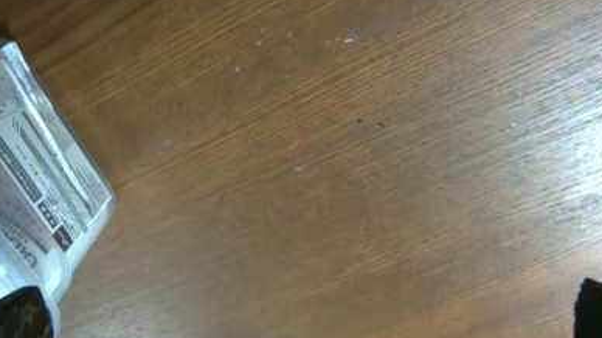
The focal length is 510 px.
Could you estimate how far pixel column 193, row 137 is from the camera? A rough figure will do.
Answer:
Looks like 0.26 meters.
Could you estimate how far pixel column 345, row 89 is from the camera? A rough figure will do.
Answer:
Looks like 0.25 meters.
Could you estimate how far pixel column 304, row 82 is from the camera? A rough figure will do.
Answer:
Looks like 0.25 meters.
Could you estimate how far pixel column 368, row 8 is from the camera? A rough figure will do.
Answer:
Looks like 0.23 meters.
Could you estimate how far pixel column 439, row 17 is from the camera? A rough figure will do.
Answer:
Looks like 0.23 meters.
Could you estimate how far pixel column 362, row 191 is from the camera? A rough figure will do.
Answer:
Looks like 0.27 meters.
